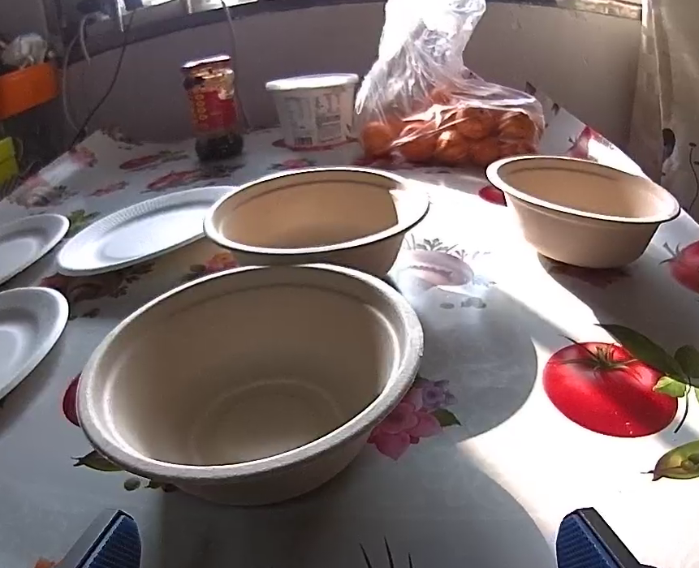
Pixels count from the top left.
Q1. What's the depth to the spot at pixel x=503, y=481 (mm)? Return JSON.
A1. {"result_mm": 170}

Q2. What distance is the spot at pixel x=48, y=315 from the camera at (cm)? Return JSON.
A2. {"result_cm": 30.1}

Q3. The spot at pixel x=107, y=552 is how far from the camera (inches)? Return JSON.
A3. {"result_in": 3.3}

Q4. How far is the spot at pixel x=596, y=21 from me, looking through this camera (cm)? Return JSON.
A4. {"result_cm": 68.8}

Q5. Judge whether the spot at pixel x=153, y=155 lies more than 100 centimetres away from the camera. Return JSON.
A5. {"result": false}

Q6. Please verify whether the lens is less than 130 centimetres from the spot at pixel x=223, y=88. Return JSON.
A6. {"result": true}

